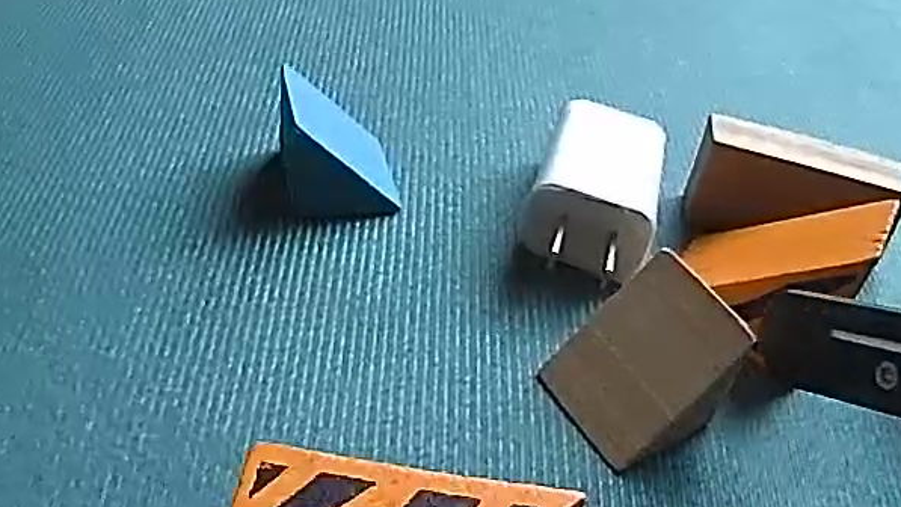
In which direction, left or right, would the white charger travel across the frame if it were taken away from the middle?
Right
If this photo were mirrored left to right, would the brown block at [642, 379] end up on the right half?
No
